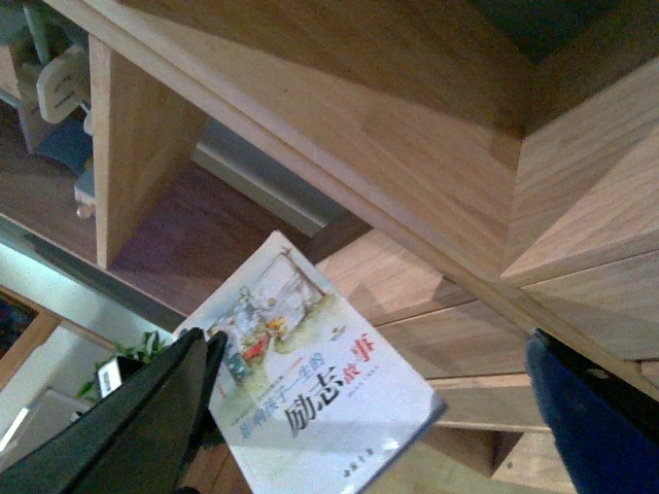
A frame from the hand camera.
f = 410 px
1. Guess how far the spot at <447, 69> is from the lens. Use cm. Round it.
39cm
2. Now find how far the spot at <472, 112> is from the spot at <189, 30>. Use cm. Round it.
26cm
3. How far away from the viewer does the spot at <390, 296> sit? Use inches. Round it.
18in
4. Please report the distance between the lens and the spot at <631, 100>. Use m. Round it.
0.31m
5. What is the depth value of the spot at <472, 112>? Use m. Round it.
0.38m
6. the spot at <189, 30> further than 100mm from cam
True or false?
true
